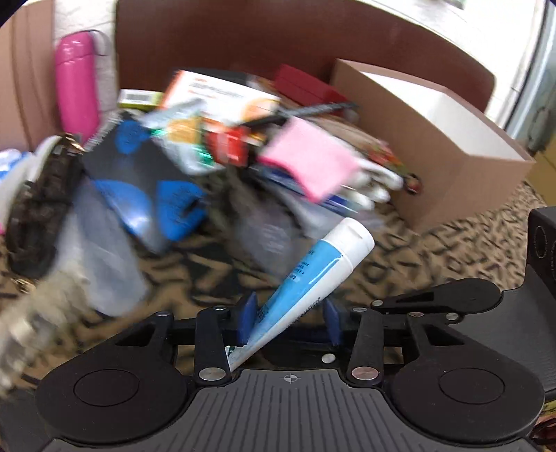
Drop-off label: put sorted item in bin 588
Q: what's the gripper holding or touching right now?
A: It has a white and light blue stick-like object between its black jaws.
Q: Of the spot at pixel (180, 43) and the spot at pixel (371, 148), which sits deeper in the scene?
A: The spot at pixel (180, 43)
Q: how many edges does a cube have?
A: 12 edges
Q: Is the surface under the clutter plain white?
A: No, it's covered in a dark and tan pattern.
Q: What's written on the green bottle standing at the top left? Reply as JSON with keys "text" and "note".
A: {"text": null, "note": "The bottle-like object at the top left is pink, not green, and no writing is readable on it."}
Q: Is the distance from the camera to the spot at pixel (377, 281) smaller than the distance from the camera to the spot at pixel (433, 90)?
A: Yes
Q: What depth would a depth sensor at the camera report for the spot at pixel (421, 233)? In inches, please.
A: 11.1 inches
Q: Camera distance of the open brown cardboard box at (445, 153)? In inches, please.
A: 8.5 inches
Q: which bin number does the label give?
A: The label says bin 588.
